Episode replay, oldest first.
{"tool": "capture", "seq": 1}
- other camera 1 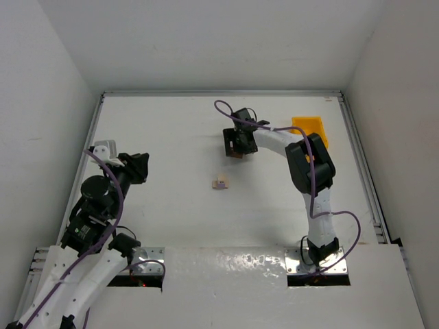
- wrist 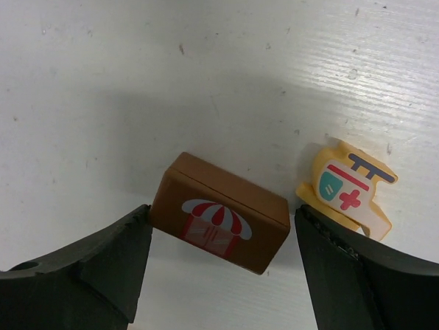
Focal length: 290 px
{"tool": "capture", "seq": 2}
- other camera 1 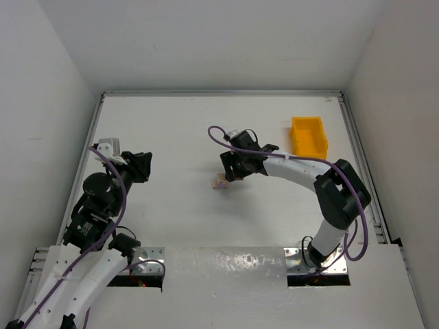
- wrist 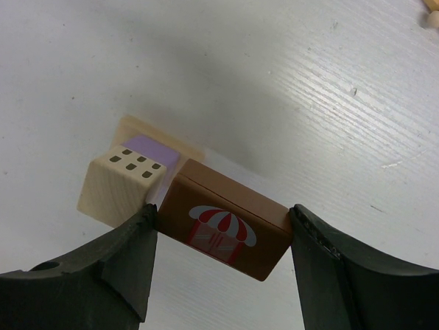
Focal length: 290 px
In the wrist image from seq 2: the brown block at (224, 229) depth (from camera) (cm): 13.0
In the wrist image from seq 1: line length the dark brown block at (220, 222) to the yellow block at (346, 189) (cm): 5.8
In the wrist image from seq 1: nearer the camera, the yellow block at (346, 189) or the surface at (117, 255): surface at (117, 255)
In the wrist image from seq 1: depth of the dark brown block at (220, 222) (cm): 12.8
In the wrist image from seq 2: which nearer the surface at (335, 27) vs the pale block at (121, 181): pale block at (121, 181)
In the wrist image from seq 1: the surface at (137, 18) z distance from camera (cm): 12.8
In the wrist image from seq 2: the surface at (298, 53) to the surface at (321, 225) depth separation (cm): 6.3
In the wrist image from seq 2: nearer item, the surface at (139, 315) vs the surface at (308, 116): surface at (139, 315)
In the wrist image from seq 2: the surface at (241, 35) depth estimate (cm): 17.5
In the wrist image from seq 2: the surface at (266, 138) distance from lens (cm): 19.2
